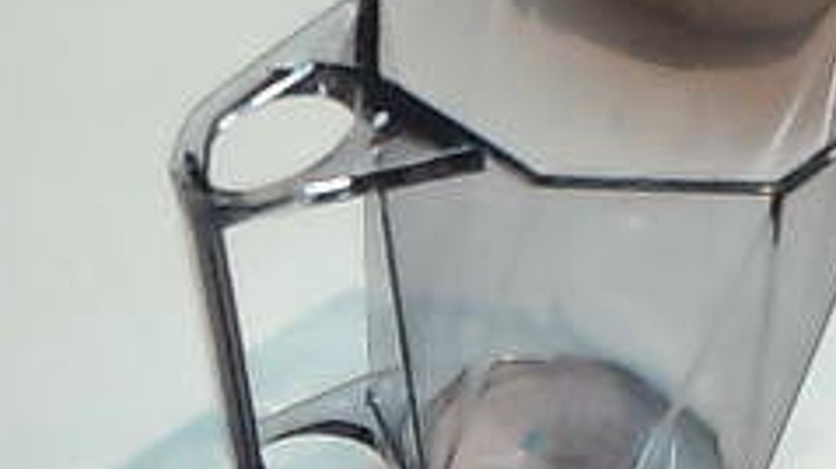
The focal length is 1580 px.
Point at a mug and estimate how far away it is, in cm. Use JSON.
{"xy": [624, 103], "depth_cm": 27.1}
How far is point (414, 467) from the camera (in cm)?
25.9
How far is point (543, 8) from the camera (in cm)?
26.4
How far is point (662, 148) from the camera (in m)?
0.273
